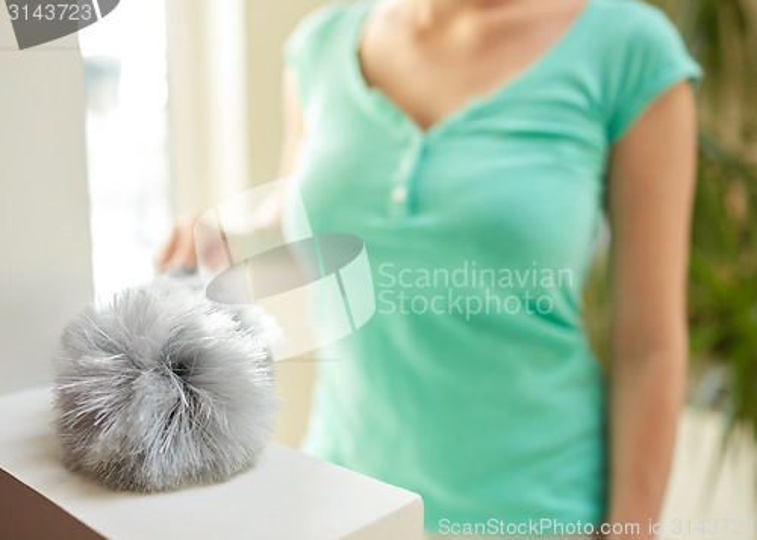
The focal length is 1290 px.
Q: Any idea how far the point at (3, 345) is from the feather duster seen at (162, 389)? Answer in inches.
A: ~6.0 in
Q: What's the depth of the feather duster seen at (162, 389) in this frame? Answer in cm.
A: 76.0 cm from the camera.
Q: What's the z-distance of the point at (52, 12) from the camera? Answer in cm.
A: The point at (52, 12) sits about 83.7 cm away.
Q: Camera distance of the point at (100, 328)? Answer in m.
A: About 0.787 m from the camera.
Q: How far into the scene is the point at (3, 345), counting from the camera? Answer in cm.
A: Its depth is about 85.2 cm.
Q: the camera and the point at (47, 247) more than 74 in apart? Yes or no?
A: No.
